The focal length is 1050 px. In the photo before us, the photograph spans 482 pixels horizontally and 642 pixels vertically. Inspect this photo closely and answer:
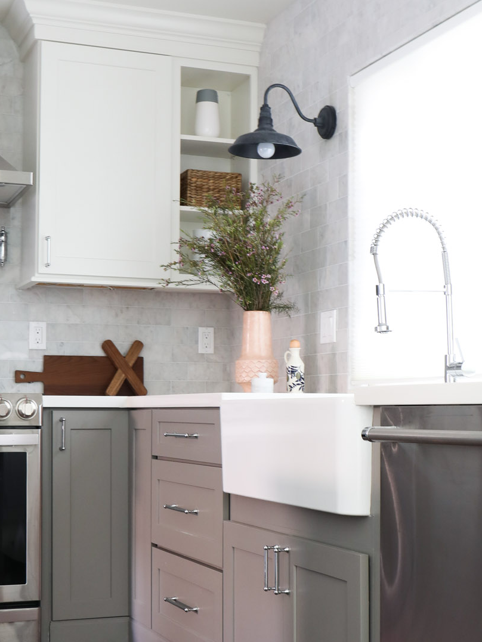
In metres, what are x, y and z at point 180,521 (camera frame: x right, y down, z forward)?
(-0.19, 0.65, 3.35)

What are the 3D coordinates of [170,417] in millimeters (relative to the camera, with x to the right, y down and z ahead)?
(-235, 323, 3487)

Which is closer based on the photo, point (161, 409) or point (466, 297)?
point (466, 297)

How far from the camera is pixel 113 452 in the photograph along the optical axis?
3903 mm

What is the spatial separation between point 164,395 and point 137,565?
25.6 inches

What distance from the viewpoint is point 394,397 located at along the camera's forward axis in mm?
2129

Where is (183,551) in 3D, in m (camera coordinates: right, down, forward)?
(-0.18, 0.74, 3.31)

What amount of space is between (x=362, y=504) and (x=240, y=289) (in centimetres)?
175

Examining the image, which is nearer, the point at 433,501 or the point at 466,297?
the point at 433,501

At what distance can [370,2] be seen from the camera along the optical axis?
3543 mm

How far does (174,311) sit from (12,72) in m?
1.19

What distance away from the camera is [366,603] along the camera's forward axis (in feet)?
7.23

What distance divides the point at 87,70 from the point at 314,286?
1266 millimetres

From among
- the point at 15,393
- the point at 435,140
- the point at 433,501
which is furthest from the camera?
the point at 15,393

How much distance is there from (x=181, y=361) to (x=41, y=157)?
104 cm

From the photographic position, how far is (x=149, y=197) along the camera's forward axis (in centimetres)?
424

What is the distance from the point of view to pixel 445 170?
317 cm

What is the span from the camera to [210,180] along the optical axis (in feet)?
14.1

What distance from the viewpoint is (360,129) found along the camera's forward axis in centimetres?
363

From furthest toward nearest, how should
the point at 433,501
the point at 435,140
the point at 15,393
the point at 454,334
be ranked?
the point at 15,393, the point at 435,140, the point at 454,334, the point at 433,501

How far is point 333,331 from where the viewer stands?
146 inches

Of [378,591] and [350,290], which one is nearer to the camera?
[378,591]

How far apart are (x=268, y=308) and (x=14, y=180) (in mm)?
1062
